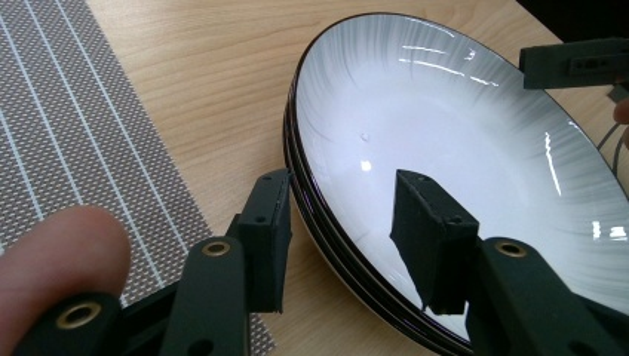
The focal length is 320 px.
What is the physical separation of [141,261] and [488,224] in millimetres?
170

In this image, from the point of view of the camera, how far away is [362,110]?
6.76 inches

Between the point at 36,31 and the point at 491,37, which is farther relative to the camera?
the point at 491,37

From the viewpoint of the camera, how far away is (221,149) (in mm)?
155

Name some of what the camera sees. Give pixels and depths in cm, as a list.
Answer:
- plate [462,149]: 19.6 cm

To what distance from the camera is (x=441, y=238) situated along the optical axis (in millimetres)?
70

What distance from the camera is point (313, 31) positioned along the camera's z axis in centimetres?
22.9

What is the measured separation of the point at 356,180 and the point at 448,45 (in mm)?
107

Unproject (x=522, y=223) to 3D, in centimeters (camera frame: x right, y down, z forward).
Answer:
(11.7, 2.6, 17.8)

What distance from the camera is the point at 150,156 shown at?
0.141 m

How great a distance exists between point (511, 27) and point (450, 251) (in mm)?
399

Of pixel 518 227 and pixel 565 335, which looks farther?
pixel 518 227

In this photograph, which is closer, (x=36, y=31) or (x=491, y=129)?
(x=36, y=31)

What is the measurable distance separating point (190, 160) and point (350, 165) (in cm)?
7.5

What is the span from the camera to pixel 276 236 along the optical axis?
0.073m

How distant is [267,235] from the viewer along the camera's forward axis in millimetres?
71

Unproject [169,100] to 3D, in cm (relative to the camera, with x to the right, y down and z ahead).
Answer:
(-7.1, -3.8, 15.9)

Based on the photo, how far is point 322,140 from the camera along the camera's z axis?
145mm
